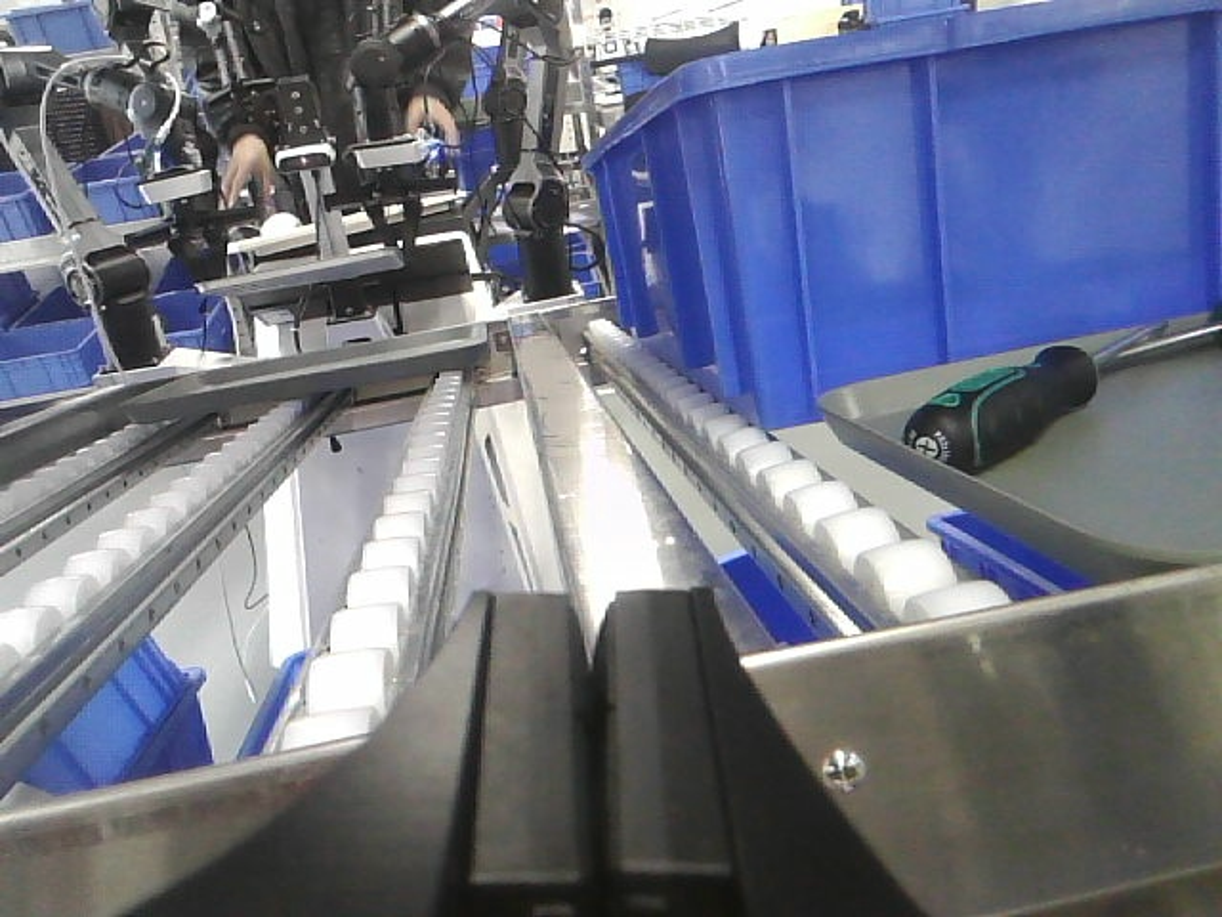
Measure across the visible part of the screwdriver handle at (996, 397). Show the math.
Real size ≈ 3.1 cm
Edges: (983, 371), (1022, 448)
Size in pixels = √((1022 − 983)² + (448 − 371)²) = 86 px
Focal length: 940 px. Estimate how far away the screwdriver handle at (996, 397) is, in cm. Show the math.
Depth = focal length × real size ÷ size in pixels = 940 × 3.1 ÷ 86 = 33.9 cm
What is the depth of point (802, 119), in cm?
41.9
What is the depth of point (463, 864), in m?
0.069
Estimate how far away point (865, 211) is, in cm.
43.3
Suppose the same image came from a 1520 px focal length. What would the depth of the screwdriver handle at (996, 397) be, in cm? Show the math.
Depth = focal length × real size ÷ size in pixels = 1520 × 3.1 ÷ 86 = 54.8 cm
